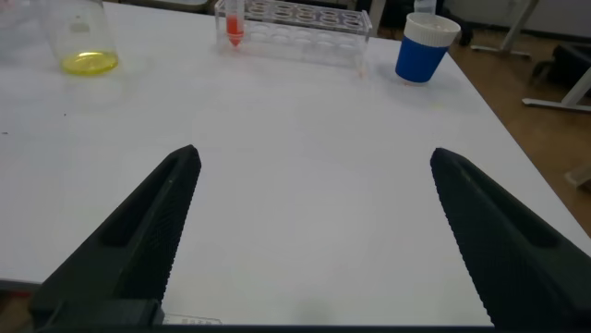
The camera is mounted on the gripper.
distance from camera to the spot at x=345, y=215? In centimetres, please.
approximately 28.2cm
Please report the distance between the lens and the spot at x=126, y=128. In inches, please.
approximately 13.4in
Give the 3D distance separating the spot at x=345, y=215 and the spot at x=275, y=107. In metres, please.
approximately 0.187m
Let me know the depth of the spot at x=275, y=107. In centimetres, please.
approximately 40.0cm
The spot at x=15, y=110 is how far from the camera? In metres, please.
approximately 0.341m
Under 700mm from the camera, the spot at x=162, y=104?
yep
